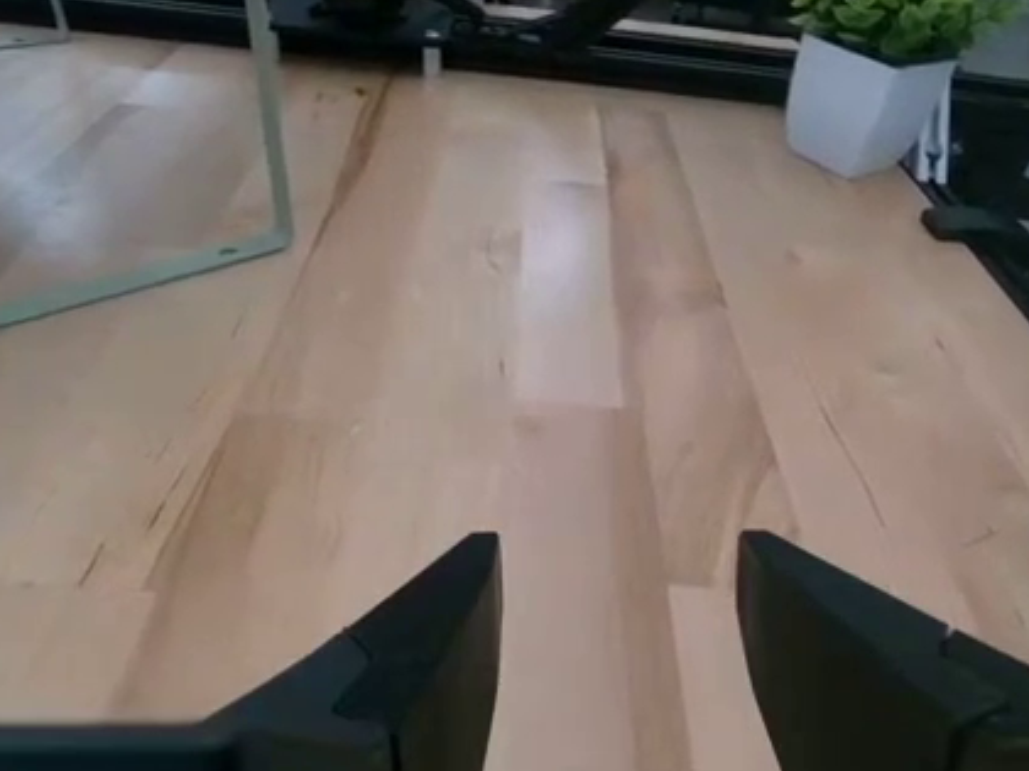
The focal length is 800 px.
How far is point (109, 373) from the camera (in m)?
0.271
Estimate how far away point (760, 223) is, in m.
0.415
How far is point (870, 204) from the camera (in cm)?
45.1
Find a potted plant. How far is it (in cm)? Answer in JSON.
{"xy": [885, 35], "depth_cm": 42.1}
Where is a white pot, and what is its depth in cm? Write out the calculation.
Pixel: (858, 106)
Opposite edges: (790, 99), (922, 123)
Size in the image = sqrt((922 - 790)^2 + (123 - 99)^2) = 134 px
True size ≈ 7.9 cm
Distance = focal length * true size / size in the image = 800 * 7.9 / 134 = 47.2 cm
